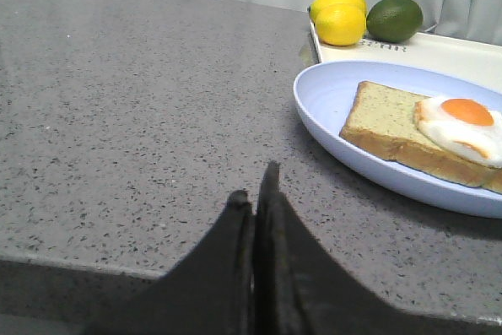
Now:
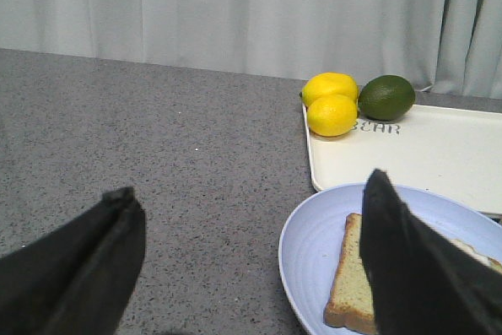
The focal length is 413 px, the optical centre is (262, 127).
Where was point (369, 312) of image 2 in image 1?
[385, 134]
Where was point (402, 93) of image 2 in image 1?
[410, 12]
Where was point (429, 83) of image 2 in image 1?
[434, 23]
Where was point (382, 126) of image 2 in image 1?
[389, 46]
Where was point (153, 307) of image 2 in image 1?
[165, 127]
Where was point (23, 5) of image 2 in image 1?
out of view
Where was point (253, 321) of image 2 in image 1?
[266, 145]
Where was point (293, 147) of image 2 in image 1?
[300, 50]
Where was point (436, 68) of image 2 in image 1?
[442, 7]
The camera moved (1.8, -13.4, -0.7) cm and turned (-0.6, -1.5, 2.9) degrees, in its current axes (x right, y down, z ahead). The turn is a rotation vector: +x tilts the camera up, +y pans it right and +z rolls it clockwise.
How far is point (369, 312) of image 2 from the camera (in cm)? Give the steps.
Match in image 1: (385, 134)
Lens distortion: small
With the camera's turn undone = (385, 134) rotated by (0.6, 1.5, -2.9) degrees = (397, 123)
Parallax in y = 123 − 312 = -189 px
Pixels from centre = 123 − 127 = -4 px
Depth = (focal length × move down − pixels from centre × move ahead) / parallax = (413 × (-13.4) − (-4) × (-0.7)) / (-189) = (-5534.2 − 2.8) / (-189) = -5537 / (-189) = 29.3 cm
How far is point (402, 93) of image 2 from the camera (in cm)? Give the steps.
Match in image 1: (410, 12)
Lens distortion: small
With the camera's turn undone = (410, 12) rotated by (0.6, 1.5, -2.9) degrees = (417, -2)
Parallax in y = -2 − 93 = -95 px
Pixels from centre = -2 − 127 = -129 px
Depth = (focal length × move down − pixels from centre × move ahead) / parallax = (413 × (-13.4) − (-129) × (-0.7)) / (-95) = (-5534.2 − 90.3) / (-95) = -5624.5 / (-95) = 59.2 cm
